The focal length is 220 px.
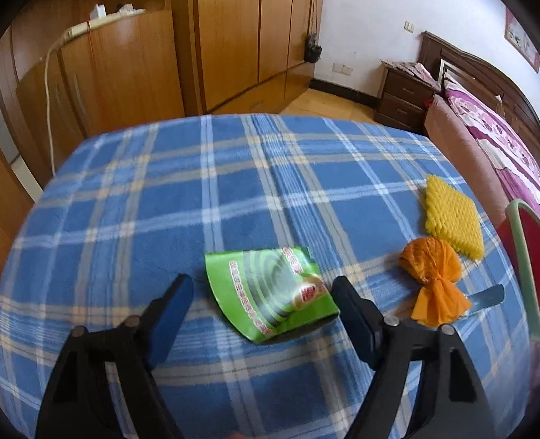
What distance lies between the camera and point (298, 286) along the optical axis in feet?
0.36

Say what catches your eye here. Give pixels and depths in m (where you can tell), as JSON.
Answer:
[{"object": "orange twisted wrapper", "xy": [432, 280], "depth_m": 0.108}, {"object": "blue plaid tablecloth", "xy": [197, 199], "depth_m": 0.156}, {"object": "yellow foam net", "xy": [454, 217]}, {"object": "green snack wrapper", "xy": [270, 293], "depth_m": 0.107}]

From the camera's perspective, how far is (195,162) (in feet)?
0.60

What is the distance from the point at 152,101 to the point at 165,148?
0.49m

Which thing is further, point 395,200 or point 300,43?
point 300,43

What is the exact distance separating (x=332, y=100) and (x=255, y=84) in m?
1.11

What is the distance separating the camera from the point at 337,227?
150 mm

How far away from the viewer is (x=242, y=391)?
8.2cm

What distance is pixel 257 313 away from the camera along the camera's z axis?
102 mm

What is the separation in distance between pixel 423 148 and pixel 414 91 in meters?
1.52

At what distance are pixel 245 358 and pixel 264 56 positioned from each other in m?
1.11

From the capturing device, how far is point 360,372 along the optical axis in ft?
0.29

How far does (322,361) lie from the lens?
3.72 inches

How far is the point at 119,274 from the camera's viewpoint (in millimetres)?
113

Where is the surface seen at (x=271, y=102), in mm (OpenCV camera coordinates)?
(15, -694, 1144)

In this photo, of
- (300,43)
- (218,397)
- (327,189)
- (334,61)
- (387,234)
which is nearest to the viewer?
(218,397)

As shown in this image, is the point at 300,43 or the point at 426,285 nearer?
the point at 426,285

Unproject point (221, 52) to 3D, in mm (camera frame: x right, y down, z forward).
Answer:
(-162, -577, 561)
